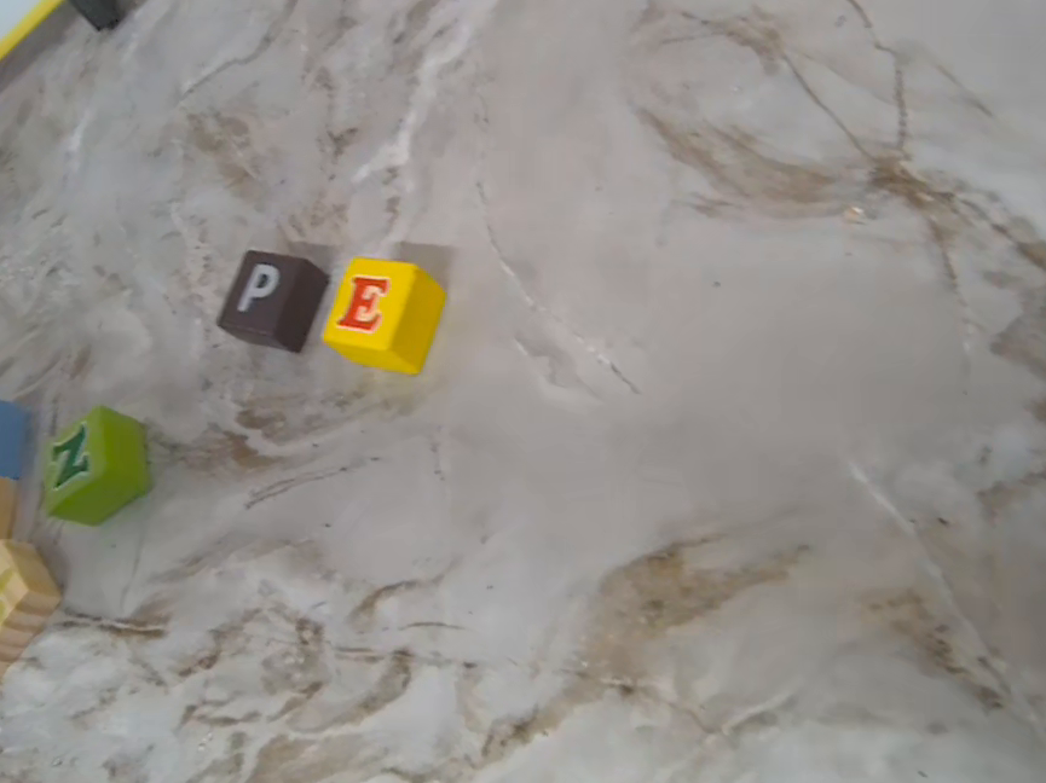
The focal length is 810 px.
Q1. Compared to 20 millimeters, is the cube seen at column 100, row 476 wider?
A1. Yep.

